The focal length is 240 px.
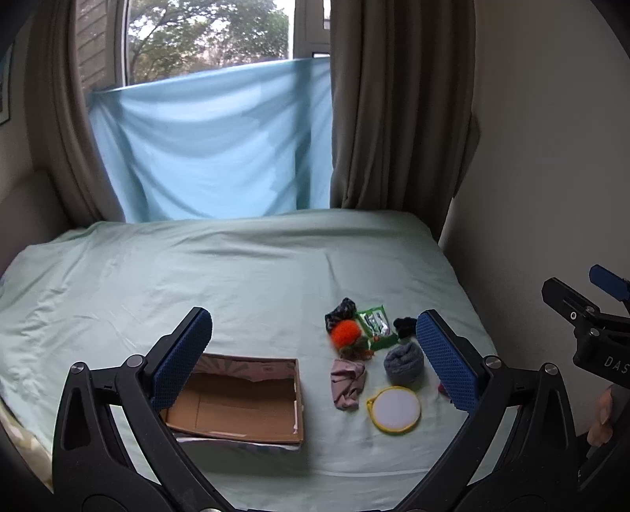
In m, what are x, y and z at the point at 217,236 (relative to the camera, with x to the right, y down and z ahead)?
(-0.345, -0.034, 0.816)

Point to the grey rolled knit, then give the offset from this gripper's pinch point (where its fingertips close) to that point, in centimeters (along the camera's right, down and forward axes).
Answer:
[404, 362], offset (18.4, 20.5, 30.4)

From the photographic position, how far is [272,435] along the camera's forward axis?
1.139ft

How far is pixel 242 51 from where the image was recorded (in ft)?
2.21

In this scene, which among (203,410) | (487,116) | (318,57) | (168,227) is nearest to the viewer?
(203,410)

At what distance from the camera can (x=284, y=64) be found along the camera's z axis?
70.2 centimetres

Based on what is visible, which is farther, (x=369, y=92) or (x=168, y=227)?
(x=168, y=227)

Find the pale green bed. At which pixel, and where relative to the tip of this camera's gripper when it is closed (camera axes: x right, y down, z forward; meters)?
(236, 276), offset (-0.239, 0.058, 0.588)

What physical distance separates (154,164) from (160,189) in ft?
0.39

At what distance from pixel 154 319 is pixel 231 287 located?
0.26 m

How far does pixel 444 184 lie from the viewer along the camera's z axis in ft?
2.77

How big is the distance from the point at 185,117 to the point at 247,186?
0.40m

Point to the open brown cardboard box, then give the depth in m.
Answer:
[236,410], 0.382 m

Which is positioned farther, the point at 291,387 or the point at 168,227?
the point at 168,227

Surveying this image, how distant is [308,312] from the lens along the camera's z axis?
2.019ft

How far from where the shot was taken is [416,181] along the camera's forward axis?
35.24 inches

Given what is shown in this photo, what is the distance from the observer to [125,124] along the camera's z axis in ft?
2.35

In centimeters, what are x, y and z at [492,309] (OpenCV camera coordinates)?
(60.8, 21.8, 64.9)

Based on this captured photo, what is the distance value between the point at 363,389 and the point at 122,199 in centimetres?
123.5

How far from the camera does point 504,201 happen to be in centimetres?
58.0

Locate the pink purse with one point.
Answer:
[442, 388]
